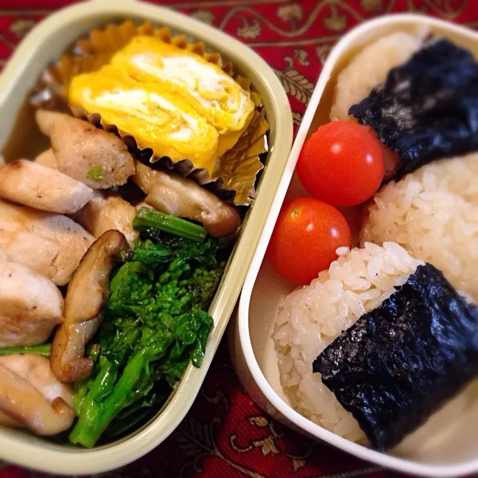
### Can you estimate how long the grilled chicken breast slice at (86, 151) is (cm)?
3.4 centimeters.

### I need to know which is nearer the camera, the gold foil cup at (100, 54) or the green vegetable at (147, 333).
The green vegetable.

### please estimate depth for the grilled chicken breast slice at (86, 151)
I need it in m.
0.208 meters.

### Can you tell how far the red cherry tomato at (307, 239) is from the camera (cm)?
21.1 centimeters.

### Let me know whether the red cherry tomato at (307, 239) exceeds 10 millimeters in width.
Yes.

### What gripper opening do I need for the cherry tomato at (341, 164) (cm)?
2.6 centimeters.

